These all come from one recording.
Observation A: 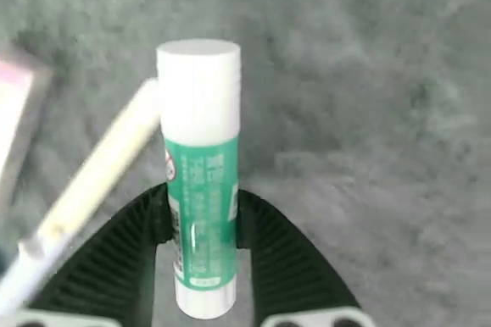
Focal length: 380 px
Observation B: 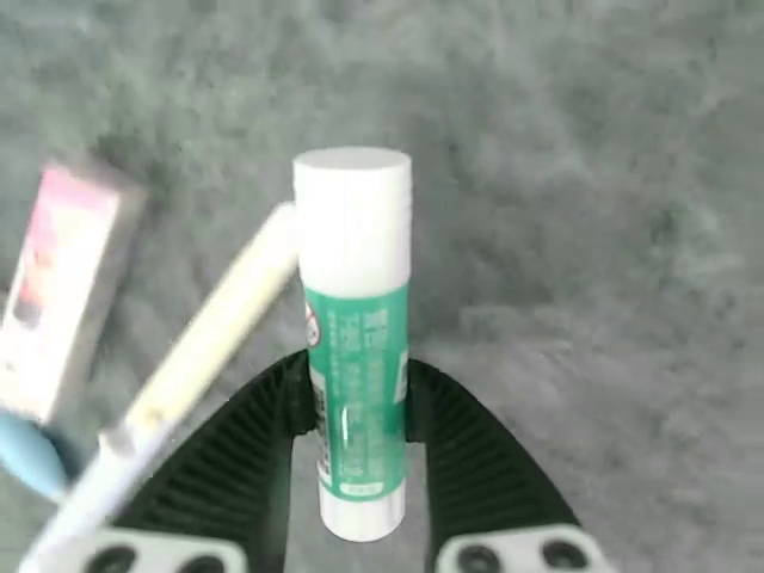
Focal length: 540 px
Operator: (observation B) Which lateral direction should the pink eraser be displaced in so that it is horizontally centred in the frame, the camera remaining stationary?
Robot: Right
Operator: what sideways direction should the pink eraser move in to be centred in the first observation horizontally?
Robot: Right
